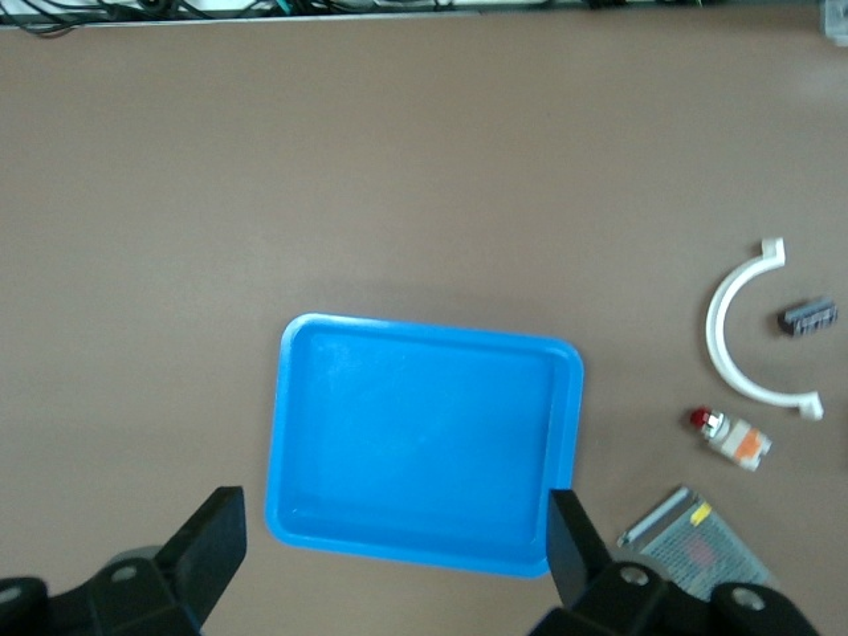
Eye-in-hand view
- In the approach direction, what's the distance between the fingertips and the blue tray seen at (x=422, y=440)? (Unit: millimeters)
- Approximately 418 mm
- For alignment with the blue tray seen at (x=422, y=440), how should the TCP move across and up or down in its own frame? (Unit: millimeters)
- Right: 2 mm, down: 109 mm
